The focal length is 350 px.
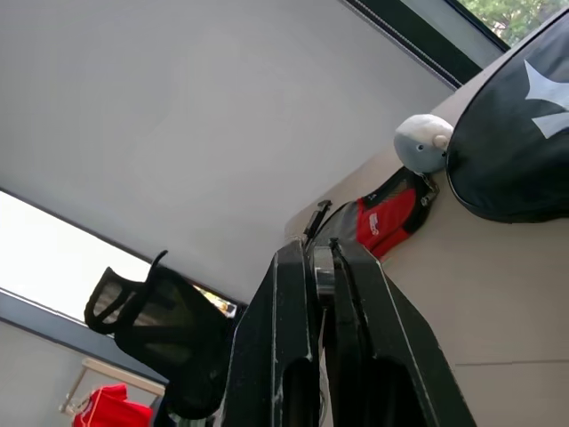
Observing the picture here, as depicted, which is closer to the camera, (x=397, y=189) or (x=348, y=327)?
(x=348, y=327)

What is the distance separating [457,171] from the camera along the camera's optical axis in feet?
1.18

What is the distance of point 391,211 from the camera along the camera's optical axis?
43.9 cm

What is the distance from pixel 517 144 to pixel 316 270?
301mm

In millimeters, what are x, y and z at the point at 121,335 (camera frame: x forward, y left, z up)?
(1164, 536, -406)

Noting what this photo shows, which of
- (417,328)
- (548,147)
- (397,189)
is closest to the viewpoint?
(417,328)

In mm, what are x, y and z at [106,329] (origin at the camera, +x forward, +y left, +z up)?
(1148, 579, -380)

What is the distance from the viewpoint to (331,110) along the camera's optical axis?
0.82 m

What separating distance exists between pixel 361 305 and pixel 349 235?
45.9 cm

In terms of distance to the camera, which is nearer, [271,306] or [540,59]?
[271,306]

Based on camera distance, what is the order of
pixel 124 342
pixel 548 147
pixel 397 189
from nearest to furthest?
pixel 548 147 → pixel 397 189 → pixel 124 342

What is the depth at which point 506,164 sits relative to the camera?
0.975ft

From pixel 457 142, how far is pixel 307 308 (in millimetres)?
375

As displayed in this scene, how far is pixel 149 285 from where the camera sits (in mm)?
1106

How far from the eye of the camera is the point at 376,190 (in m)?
0.51

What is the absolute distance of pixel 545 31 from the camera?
332mm

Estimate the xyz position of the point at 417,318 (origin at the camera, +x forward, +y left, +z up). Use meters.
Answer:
(0.065, -0.025, -0.019)

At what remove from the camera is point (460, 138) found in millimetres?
374

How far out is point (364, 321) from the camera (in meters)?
0.06

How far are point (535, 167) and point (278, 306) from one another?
288 mm

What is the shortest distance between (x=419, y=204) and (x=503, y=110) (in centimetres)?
12.4

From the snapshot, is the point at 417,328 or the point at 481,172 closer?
the point at 417,328

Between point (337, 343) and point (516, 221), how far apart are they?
0.936ft
